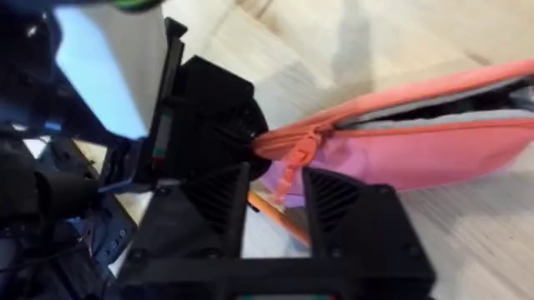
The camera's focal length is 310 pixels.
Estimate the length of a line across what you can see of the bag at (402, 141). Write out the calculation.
Physical size: about 7.7 cm
Edges: (390, 89), (413, 188)
Size in pixels = sqrt((413 - 390)^2 + (188 - 89)^2) = 102 px
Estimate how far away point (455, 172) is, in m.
0.205
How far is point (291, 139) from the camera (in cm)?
23.1
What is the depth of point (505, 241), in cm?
25.4
